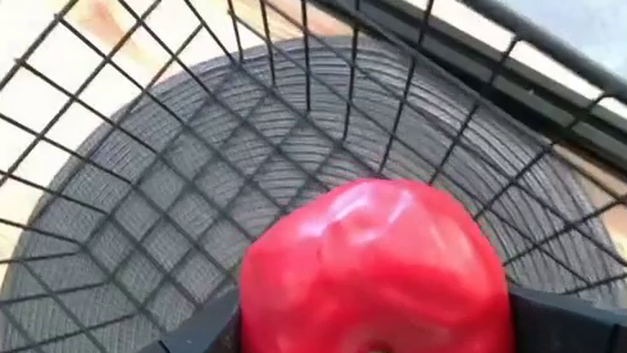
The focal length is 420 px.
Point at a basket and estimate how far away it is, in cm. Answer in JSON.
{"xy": [177, 114], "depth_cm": 26.9}
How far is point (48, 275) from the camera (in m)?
0.266
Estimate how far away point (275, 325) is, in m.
0.082
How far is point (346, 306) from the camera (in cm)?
7.9
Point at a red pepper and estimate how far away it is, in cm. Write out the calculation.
Position in the image: (376, 322)
Opposite edges: (242, 320), (509, 320)
Size in pixels = 509 - 242 = 267 px
Actual size ~ 5.5 cm
Depth = focal length * actual size / size in pixels = 420 * 5.5 / 267 = 8.7 cm
